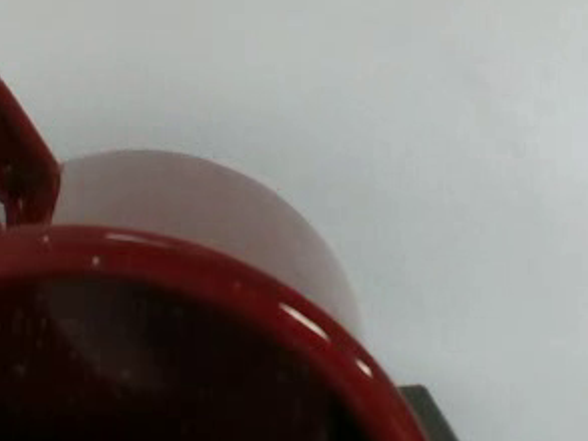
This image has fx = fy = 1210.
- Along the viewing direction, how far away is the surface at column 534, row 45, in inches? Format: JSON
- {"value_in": 10.5}
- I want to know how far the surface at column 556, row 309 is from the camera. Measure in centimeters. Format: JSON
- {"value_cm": 26.6}
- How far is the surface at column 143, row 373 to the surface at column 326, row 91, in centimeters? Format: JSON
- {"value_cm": 7.4}
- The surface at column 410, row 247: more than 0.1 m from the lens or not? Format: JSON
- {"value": true}
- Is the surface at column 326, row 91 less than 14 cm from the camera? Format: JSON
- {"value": false}
